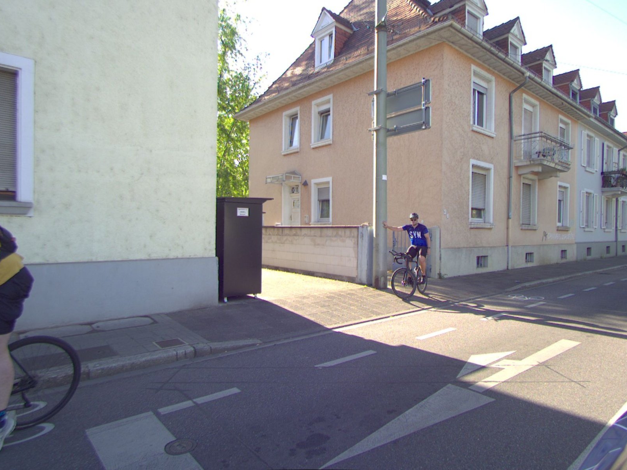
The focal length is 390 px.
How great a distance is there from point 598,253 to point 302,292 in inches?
863

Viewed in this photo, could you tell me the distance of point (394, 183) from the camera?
1355 cm

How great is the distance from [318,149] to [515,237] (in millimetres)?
8670

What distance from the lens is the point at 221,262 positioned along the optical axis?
745cm

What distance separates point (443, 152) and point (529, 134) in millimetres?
7214

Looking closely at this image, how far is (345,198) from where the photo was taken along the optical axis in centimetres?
1540

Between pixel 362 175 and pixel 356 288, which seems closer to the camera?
pixel 356 288

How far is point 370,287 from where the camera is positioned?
9.35 meters

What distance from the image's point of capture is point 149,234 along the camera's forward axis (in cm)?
645

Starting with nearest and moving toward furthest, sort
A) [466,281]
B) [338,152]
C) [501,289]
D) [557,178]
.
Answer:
1. [501,289]
2. [466,281]
3. [338,152]
4. [557,178]

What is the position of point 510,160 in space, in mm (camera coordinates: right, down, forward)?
(7646, -2770, 15072)

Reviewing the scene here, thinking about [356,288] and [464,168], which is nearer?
[356,288]

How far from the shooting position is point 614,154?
24.9m

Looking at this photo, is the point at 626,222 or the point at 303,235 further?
the point at 626,222

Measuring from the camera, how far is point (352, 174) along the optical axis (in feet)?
49.4

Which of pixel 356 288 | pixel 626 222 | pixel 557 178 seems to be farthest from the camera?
pixel 626 222

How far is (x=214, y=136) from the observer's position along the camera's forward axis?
716 centimetres

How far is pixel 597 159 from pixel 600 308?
739 inches

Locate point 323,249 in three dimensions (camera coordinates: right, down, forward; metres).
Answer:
(0.30, 0.39, 11.19)

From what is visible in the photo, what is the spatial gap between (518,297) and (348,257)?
4.17 metres

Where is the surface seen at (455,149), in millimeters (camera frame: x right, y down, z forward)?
(4570, -2641, 12524)

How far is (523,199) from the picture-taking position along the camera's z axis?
52.3 feet

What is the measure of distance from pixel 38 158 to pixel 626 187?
2832 cm
